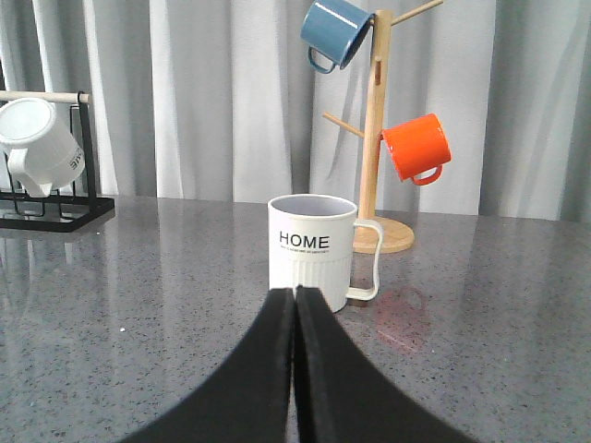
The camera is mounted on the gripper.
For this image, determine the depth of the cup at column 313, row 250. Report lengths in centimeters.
Somewhere near 39.0 cm.
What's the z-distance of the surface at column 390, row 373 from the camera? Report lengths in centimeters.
Roughly 33.7 cm from the viewpoint.
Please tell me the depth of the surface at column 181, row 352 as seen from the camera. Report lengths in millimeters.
Depth: 357 mm.
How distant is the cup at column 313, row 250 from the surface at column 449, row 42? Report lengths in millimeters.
It comes to 452 mm.
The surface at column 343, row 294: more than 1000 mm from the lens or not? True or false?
false
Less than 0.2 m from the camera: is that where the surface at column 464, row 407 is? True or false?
false
